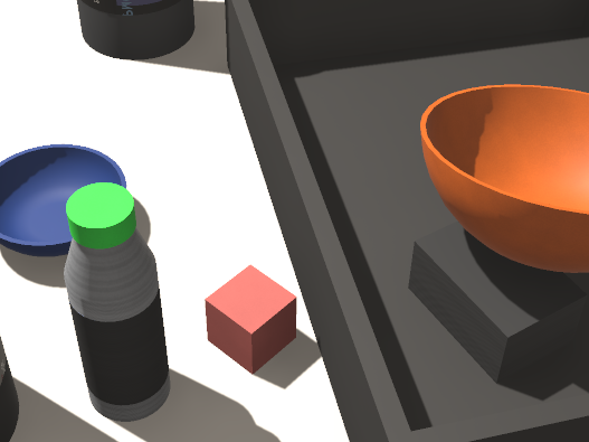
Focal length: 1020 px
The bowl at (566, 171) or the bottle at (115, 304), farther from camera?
the bowl
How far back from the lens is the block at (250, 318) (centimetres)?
around 54.8 centimeters
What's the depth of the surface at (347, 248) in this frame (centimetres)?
around 63.1 centimeters
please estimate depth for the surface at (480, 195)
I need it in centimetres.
around 49.9 centimeters
